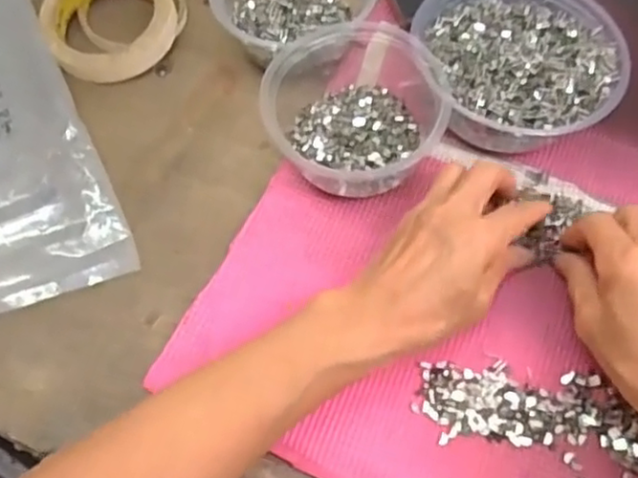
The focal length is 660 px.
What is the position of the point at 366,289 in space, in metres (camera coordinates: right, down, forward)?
(0.026, 0.027, 0.357)

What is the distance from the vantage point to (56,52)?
1.572ft

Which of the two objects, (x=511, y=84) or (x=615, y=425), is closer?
(x=615, y=425)

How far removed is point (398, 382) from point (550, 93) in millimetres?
202

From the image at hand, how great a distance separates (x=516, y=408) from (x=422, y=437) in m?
0.056

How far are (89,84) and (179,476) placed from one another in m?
0.297

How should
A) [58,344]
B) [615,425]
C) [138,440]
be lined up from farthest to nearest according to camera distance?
[58,344] > [615,425] > [138,440]

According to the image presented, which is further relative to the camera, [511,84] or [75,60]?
[75,60]

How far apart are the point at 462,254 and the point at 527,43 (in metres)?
0.169

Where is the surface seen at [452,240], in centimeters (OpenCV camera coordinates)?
(7.2, 0.1, 35.4)

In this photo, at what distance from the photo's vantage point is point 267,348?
1.085ft

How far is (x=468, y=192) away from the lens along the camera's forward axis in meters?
0.382

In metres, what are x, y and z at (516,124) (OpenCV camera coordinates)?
(0.123, -0.071, 0.409)

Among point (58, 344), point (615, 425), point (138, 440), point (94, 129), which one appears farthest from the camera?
point (94, 129)

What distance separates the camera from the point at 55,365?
40.0 centimetres

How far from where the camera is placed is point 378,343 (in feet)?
1.132

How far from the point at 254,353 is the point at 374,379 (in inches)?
3.55

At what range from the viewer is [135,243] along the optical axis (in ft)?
1.435

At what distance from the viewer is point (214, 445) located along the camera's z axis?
0.313m

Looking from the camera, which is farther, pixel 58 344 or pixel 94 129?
pixel 94 129

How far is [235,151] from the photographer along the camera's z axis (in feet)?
1.550

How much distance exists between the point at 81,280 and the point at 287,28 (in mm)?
226

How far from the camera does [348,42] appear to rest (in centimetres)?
49.9
